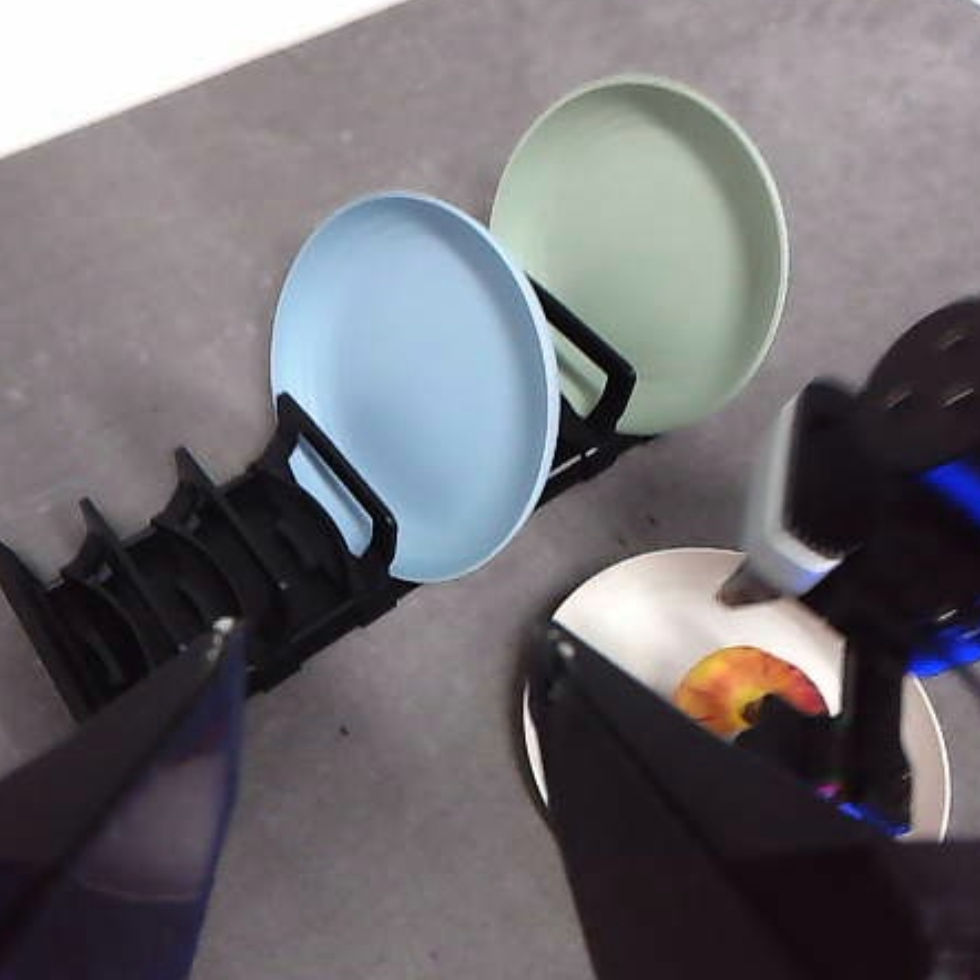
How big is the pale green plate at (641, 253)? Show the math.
Real size ≈ 19.3 cm
Edge pixels: (567, 95), (744, 382)
Size in pixels = √((744 - 567)² + (382 - 95)²) = 337 px
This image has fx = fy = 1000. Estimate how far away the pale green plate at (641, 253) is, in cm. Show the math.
Distance from the camera = focal length · real size / size in pixels = 1000 · 19.3 / 337 = 57.3 cm
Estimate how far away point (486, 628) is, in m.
0.56
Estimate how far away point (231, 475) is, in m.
0.62
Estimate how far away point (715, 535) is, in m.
0.59
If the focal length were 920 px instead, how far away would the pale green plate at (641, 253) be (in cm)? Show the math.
Distance from the camera = focal length · real size / size in pixels = 920 · 19.3 / 337 = 52.7 cm
